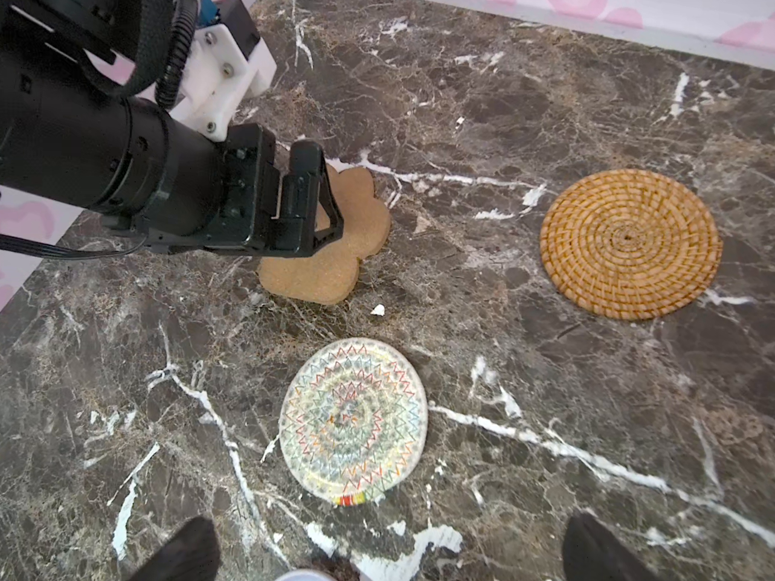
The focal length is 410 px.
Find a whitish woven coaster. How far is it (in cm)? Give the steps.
Location: (353, 421)
Opposite edges: (278, 421), (427, 421)
Size in the image = 427 − 278 = 149 px
Physical size ≈ 10.7 cm
Distance from the camera = focal length × physical size / size in the image = 410 × 10.7 / 149 = 29.4 cm
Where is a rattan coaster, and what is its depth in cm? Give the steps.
Location: (629, 241)
Opposite edges: (631, 168), (631, 320)
Size in the image = 320 − 168 = 152 px
Physical size ≈ 10.6 cm
Distance from the camera = focal length × physical size / size in the image = 410 × 10.6 / 152 = 28.6 cm
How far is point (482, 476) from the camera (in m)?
0.251
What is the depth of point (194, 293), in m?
0.366
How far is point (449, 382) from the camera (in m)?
0.277
